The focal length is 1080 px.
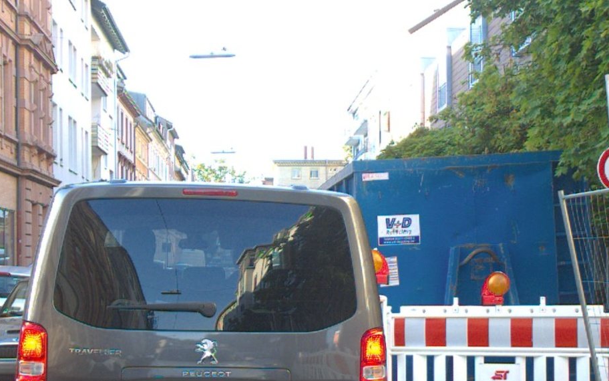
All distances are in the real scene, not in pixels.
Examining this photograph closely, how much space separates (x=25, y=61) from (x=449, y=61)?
23768 millimetres

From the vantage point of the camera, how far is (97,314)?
16.1 ft

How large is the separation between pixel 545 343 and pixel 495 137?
30.0ft

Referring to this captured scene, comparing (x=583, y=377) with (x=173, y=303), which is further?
(x=583, y=377)

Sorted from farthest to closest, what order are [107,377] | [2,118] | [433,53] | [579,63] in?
[433,53], [2,118], [579,63], [107,377]

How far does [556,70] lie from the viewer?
37.5 feet

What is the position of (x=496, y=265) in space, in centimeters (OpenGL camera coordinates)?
(204, -76, -1139)

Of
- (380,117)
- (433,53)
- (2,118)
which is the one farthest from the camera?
(380,117)

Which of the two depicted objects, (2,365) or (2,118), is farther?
(2,118)

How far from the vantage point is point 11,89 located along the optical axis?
3233cm

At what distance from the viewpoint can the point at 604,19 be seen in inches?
388

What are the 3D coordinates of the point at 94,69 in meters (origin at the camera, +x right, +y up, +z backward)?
(-9.60, 5.23, -49.78)

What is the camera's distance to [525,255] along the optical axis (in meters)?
11.5

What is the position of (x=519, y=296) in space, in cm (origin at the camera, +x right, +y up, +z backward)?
(226, -106, -1128)

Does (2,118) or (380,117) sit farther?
(380,117)

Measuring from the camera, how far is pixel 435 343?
9.96 meters

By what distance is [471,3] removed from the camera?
1204cm

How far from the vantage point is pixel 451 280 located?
11260 millimetres

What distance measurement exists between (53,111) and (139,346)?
3622 centimetres

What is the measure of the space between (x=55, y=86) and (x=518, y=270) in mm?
30711

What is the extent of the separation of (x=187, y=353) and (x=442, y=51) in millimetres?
49728

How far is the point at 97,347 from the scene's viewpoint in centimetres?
489

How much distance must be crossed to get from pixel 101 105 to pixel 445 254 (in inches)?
1738
